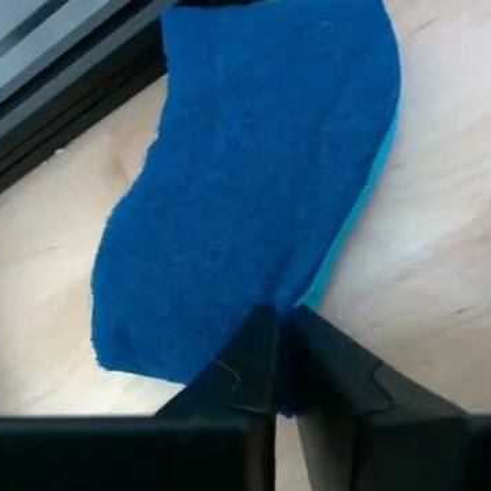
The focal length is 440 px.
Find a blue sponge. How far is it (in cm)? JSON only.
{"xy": [232, 218], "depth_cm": 11.2}
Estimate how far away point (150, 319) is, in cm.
11.3
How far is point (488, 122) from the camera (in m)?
0.106
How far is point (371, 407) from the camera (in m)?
0.060
